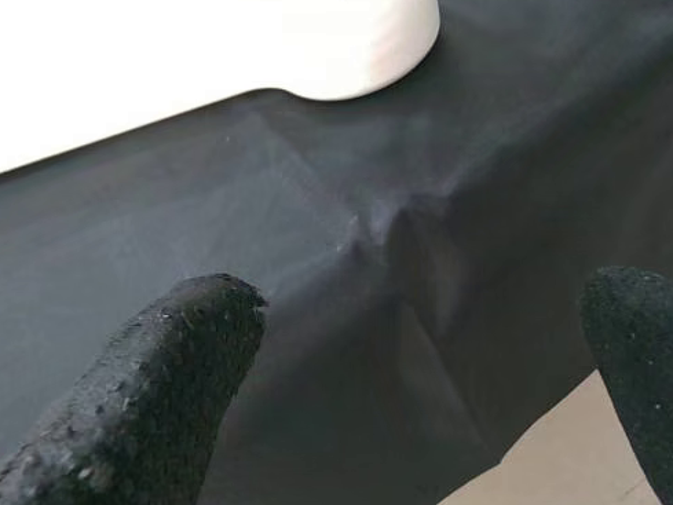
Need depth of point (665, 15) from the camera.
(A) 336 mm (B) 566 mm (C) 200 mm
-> (C) 200 mm
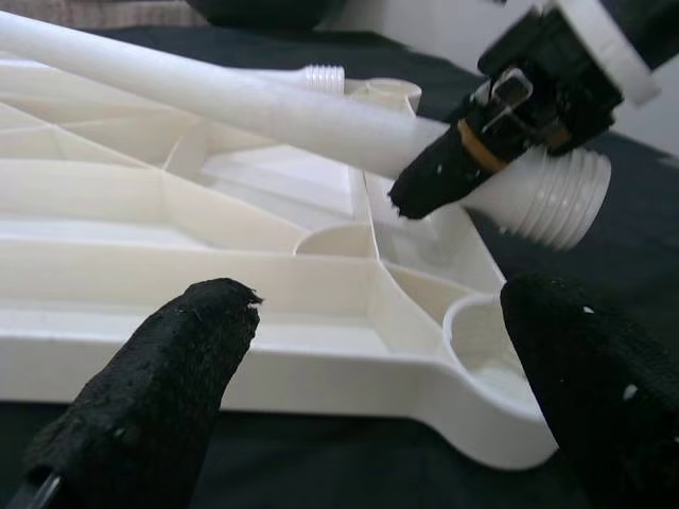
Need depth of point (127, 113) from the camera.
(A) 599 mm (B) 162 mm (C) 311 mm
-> (C) 311 mm
